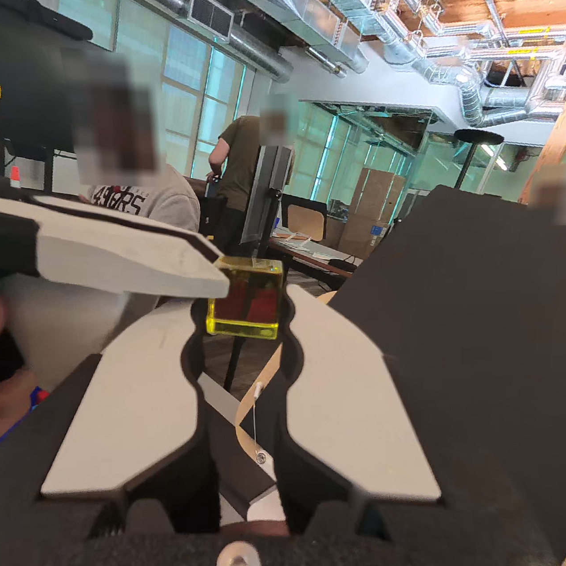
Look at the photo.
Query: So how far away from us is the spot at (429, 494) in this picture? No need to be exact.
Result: 6 cm
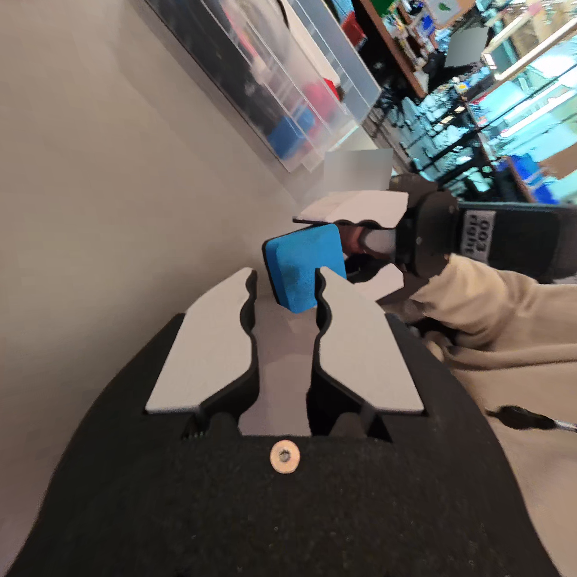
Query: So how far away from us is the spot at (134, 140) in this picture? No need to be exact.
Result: 20 cm
